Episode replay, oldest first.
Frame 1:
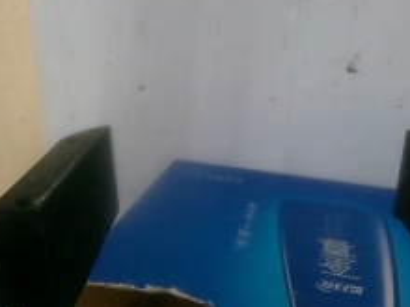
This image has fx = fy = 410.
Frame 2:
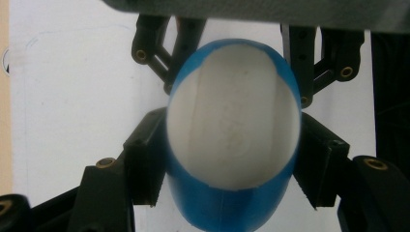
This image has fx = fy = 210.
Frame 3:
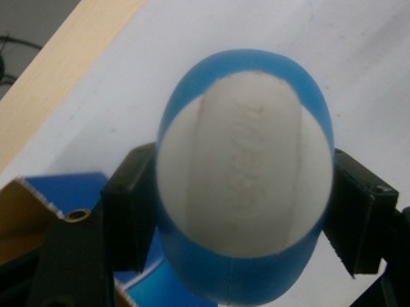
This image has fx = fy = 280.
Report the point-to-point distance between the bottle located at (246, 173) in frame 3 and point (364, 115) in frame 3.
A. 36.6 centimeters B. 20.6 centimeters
A.
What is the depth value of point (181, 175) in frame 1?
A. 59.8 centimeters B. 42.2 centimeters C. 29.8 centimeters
C.
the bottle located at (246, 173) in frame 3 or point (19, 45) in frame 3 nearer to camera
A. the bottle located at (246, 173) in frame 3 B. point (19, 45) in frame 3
A.
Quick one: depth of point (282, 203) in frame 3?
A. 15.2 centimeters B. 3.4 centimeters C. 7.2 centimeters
C.
